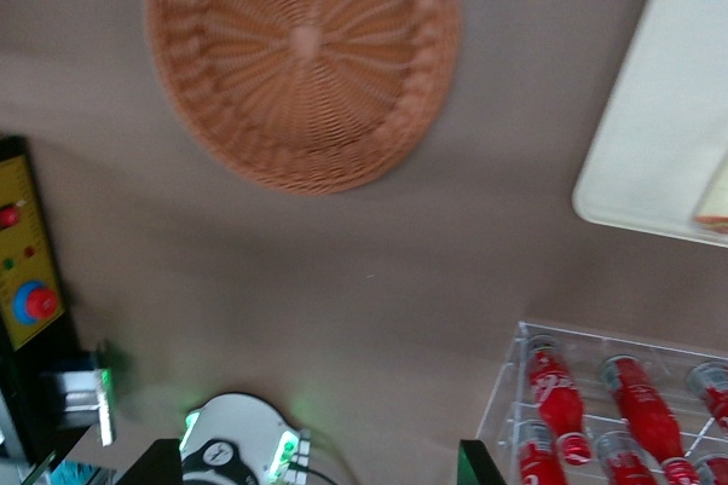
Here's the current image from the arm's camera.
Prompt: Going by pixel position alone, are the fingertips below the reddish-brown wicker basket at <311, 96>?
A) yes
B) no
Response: A)

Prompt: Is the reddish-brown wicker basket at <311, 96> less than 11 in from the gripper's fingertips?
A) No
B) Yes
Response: A)

